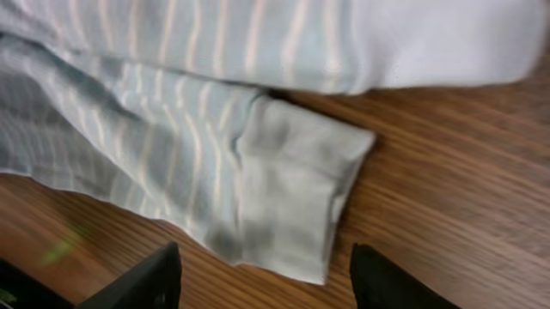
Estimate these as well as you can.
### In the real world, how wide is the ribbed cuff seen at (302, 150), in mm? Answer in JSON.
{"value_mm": 36}

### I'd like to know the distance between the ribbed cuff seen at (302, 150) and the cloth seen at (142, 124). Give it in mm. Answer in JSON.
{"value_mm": 62}

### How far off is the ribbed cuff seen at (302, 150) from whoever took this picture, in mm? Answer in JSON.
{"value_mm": 83}

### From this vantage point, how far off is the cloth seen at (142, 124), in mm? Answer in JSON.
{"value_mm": 103}

